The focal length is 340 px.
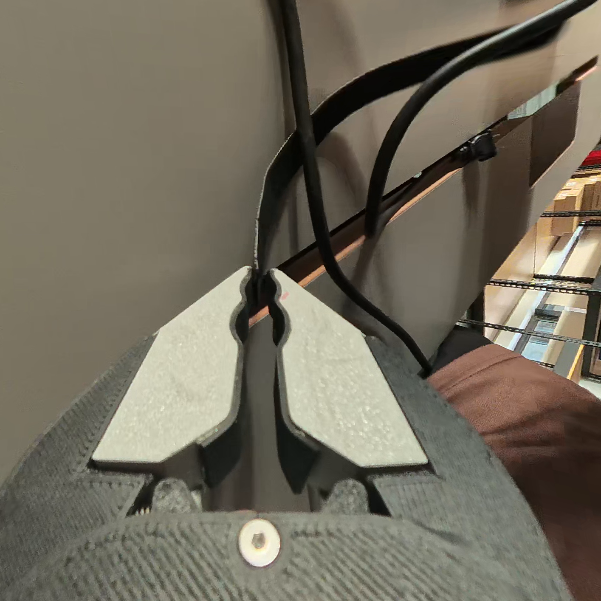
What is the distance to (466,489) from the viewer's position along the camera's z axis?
6.4cm

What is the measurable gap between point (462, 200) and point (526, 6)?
0.218 metres

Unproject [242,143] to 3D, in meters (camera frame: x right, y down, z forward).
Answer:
(-0.028, -0.072, 0.156)

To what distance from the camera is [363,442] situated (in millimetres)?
70

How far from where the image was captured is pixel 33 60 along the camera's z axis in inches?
3.77

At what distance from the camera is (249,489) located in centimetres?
19.6

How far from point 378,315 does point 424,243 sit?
0.093 meters

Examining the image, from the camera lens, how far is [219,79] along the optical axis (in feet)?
0.468

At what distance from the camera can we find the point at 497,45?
0.506ft

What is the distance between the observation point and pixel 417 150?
273 mm

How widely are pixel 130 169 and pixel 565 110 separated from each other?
69.3 centimetres

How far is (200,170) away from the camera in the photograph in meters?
0.143

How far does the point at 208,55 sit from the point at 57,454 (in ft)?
0.497

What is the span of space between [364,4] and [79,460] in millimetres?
256

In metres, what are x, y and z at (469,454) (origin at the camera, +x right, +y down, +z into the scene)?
(0.032, 0.030, 0.070)

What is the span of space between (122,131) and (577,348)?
2077 mm

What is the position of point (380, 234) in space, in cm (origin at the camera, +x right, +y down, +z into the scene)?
(5.5, -4.8, 25.5)

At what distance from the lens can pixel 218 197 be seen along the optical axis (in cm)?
15.1
